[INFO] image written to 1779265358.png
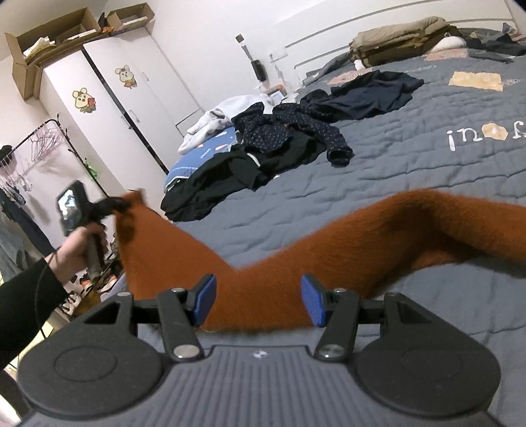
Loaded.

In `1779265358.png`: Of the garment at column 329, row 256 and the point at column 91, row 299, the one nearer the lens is the garment at column 329, row 256.
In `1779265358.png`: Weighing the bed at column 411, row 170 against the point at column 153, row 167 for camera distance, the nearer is the bed at column 411, row 170.
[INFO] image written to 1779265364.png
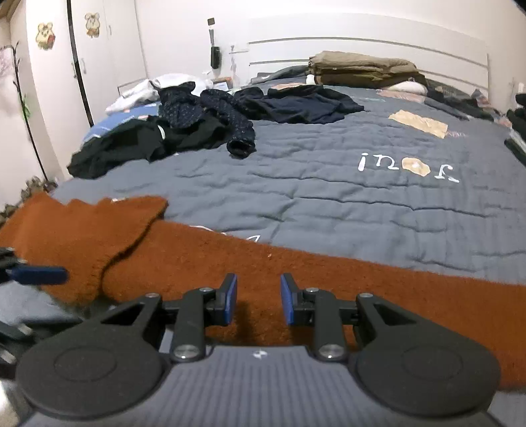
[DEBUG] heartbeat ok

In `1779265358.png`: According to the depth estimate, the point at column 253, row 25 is 1.48 m from the camera.
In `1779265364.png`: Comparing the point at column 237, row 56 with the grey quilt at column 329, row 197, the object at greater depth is the point at column 237, row 56.
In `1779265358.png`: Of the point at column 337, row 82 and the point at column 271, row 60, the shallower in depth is the point at column 337, row 82.
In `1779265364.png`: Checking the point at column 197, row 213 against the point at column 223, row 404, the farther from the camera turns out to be the point at column 197, row 213.
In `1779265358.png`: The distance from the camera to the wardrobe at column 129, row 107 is 1.66 m.
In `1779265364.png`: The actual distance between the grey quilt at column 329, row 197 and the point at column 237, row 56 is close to 1.76 m.
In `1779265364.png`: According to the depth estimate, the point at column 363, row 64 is 1.05 m from the camera.
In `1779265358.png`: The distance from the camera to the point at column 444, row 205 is 0.18 m.
